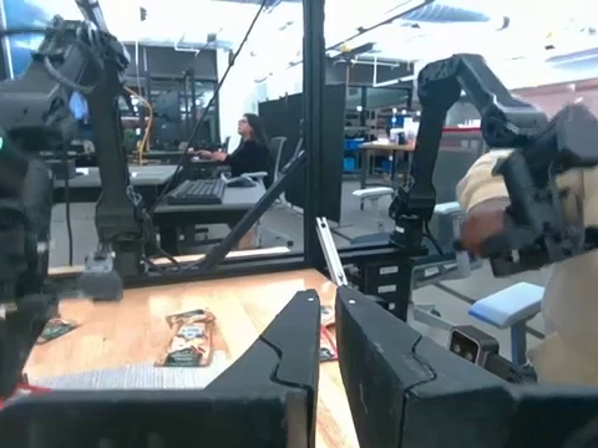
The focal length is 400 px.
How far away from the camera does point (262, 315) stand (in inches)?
24.39

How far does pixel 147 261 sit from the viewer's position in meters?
0.757

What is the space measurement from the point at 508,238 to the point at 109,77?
575 millimetres

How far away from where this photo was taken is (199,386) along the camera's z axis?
435 mm

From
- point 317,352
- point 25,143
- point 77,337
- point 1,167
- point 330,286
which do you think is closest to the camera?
point 317,352

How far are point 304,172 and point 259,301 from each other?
28.8 centimetres

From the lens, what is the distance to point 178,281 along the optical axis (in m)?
0.752

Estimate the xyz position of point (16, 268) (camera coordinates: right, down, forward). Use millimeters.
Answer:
(-221, 35, 305)

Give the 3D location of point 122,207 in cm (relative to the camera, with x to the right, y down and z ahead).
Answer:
(-30.0, -2.8, 67.5)

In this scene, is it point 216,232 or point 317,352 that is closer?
point 317,352

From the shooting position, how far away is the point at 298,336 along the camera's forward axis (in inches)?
2.94

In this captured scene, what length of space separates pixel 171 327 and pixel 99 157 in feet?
0.973

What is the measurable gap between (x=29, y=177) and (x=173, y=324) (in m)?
0.301

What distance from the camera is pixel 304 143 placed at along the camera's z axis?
804 mm

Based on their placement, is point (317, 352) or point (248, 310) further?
point (248, 310)

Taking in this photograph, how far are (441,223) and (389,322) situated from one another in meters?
0.919

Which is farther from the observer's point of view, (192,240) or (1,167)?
(192,240)

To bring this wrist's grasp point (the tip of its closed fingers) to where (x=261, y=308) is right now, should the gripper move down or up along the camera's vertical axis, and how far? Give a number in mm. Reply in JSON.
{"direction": "down", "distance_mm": 115}

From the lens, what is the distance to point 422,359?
0.215 ft

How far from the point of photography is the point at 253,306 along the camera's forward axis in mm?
651

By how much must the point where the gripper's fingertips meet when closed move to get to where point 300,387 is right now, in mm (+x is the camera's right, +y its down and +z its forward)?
(-6, 3, -53)

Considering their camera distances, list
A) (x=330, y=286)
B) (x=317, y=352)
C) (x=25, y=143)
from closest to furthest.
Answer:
1. (x=317, y=352)
2. (x=25, y=143)
3. (x=330, y=286)

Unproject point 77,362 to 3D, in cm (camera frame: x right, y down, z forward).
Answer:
(-27.0, 16.9, 47.7)

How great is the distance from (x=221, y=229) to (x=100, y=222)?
565 millimetres

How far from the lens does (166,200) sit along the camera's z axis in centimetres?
122.9

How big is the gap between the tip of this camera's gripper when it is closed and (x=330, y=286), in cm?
63.9

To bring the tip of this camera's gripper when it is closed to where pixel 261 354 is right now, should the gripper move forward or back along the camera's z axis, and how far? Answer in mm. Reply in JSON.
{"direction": "back", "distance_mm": 42}
